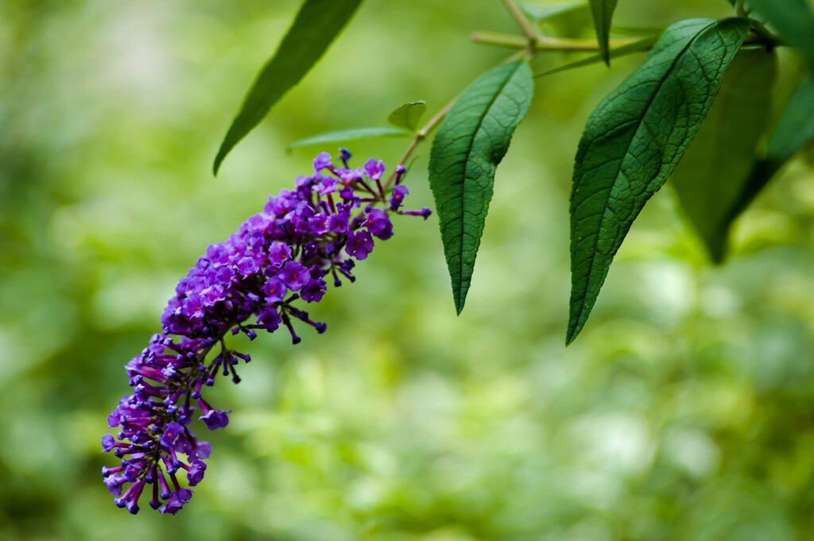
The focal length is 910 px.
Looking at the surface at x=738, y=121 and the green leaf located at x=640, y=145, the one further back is the surface at x=738, y=121.
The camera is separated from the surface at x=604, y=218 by 28.0 cm.
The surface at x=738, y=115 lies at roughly 38.3 cm from the camera.
